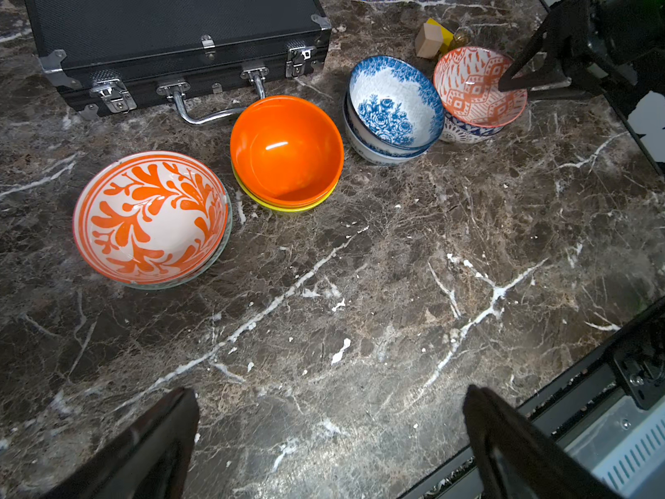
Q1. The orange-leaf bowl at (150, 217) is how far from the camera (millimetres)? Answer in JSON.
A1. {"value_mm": 266}

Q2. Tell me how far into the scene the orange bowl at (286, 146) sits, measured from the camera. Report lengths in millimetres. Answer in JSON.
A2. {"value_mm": 306}

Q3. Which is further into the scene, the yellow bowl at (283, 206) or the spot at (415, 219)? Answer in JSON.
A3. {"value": "spot at (415, 219)"}

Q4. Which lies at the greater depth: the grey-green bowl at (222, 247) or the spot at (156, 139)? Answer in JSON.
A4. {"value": "spot at (156, 139)"}

